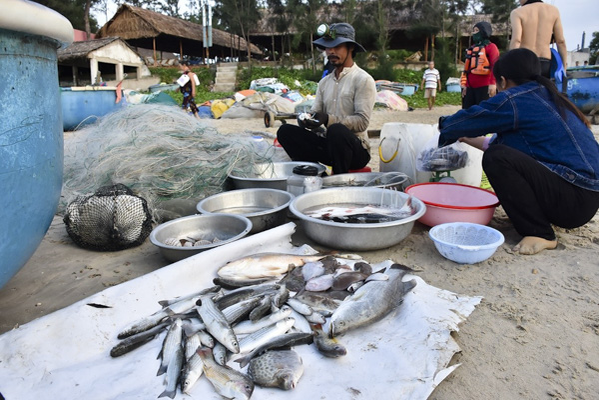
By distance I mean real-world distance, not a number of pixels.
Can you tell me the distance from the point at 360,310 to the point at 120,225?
6.89 ft

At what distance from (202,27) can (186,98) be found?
74.9ft

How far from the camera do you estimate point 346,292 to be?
2.43 metres

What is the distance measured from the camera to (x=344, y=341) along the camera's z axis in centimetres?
205

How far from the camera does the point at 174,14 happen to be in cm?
5138

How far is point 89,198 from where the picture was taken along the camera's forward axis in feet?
10.9

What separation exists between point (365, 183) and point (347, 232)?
52.6 inches

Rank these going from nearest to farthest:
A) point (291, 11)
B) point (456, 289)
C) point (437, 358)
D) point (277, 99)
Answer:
1. point (437, 358)
2. point (456, 289)
3. point (277, 99)
4. point (291, 11)

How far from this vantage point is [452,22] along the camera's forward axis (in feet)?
98.7

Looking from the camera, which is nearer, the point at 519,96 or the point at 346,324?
the point at 346,324

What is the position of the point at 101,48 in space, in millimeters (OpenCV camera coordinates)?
(-10574, -8070, 21562)

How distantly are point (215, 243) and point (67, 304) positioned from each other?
0.97 meters

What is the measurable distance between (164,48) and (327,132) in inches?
1256

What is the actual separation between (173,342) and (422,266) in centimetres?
186

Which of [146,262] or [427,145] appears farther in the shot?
[427,145]

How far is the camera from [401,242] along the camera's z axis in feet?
11.3

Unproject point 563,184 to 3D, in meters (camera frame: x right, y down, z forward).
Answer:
(1.94, -0.11, 2.96)

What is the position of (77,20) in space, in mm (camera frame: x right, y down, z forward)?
(-15923, -12846, 28969)

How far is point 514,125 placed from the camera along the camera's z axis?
3047mm

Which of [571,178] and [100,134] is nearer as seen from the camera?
[571,178]

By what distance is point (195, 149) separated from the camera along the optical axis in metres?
4.34

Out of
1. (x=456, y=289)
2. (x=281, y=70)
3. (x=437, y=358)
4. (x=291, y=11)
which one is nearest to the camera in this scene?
(x=437, y=358)

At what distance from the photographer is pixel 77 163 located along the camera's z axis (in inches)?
178
